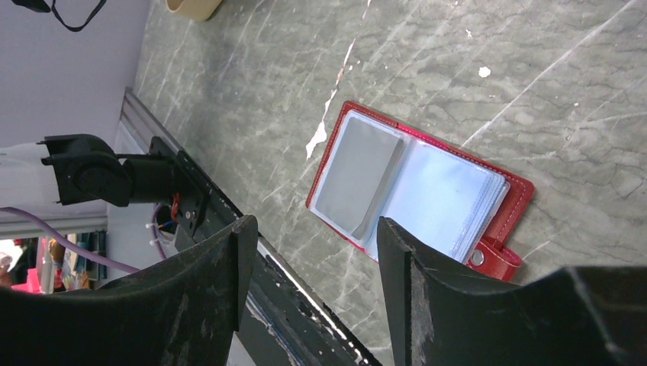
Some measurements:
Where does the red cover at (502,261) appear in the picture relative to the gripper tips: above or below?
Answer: below
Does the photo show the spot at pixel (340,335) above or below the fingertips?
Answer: below
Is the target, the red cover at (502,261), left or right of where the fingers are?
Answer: right
